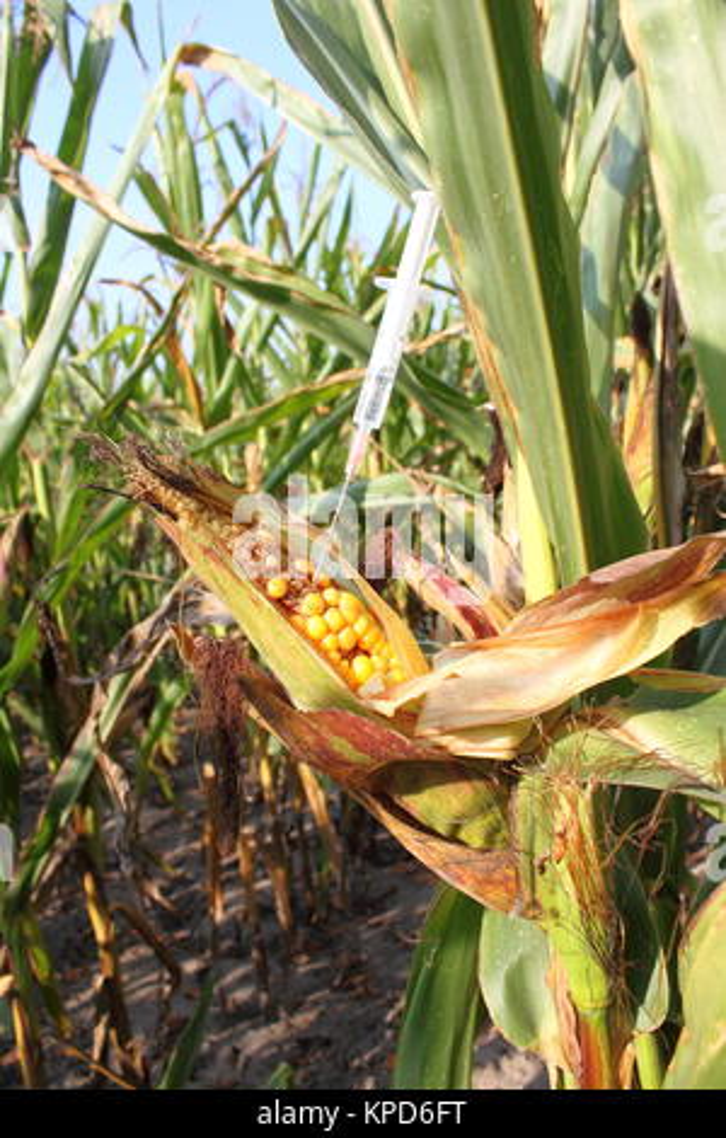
Question: Would you say the corn cob sits under 300 millimeters away from the camera? Answer in JSON.
Answer: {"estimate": false}

Question: dist the point at column 632, row 640 to the corn cob @ column 335, row 625? I need it in millimetres. Answer in JSON.
Answer: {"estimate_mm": 107}

Question: Can you estimate how far the syringe @ column 390, row 345 is from the point at column 264, row 558? I need it in millimetres. Answer in JSON.
Answer: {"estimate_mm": 90}

Question: I want to know how far the syringe @ column 390, row 345 is from the camera. I need it in millimetres. Answer in JSON.
Answer: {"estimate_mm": 548}

Question: What's the camera depth reading for the point at column 632, row 640? I need it in millimetres. Answer in JSON.
Answer: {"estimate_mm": 507}

Question: how far the point at column 550, row 846 from the point at column 690, row 209
I need it in millimetres. Answer in JSON.
Answer: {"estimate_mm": 222}

